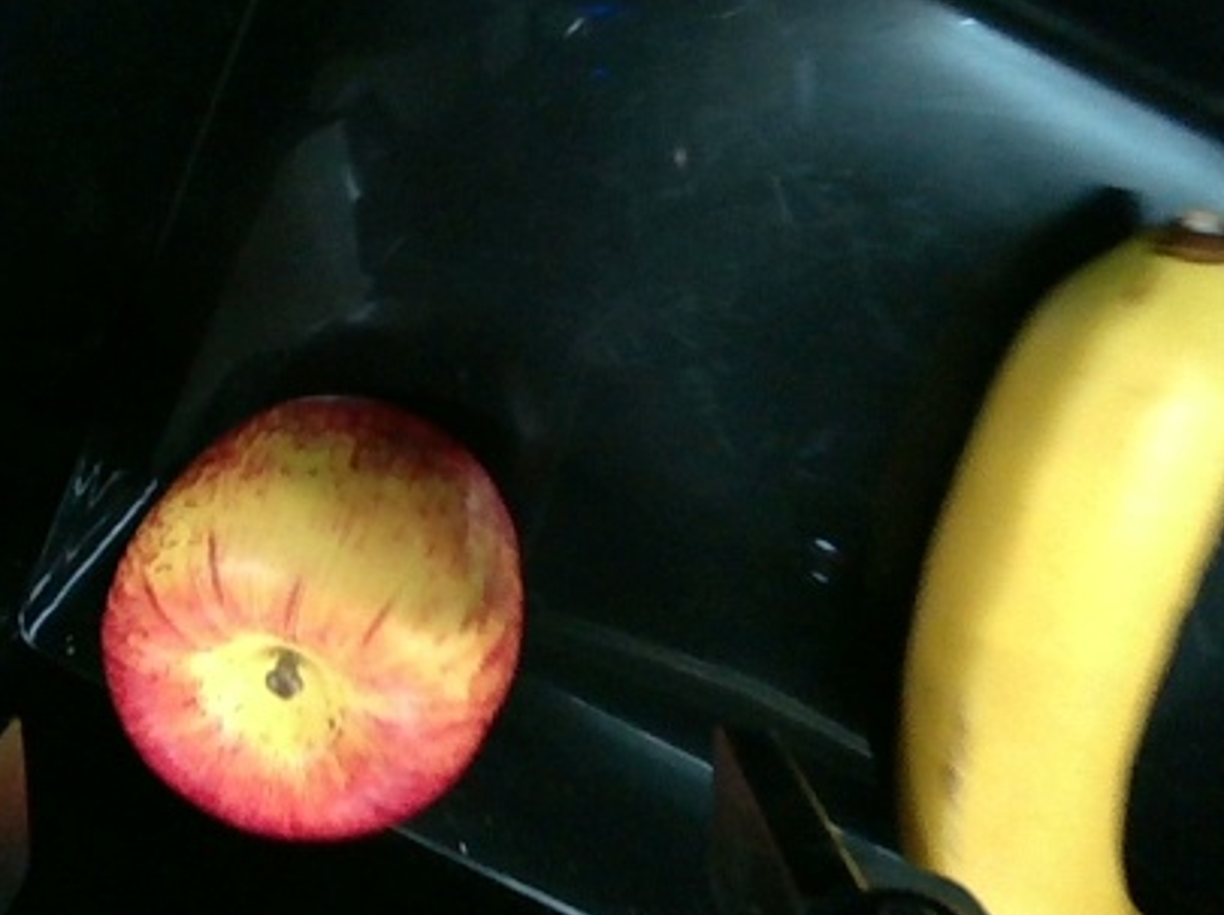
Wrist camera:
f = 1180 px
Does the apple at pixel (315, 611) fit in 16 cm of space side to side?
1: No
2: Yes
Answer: 2: Yes
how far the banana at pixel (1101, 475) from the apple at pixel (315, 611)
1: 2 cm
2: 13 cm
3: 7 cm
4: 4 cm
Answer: 2: 13 cm
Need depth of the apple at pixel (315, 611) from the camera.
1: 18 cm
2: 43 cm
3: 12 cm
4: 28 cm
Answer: 1: 18 cm
